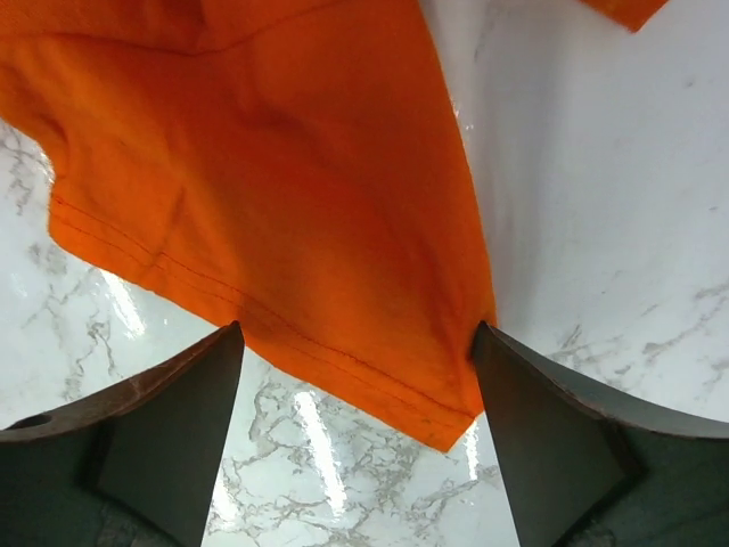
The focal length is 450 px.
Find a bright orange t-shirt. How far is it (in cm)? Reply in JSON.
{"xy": [256, 154], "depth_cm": 12.6}
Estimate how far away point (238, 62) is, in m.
0.118
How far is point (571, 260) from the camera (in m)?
0.142
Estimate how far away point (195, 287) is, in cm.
14.8
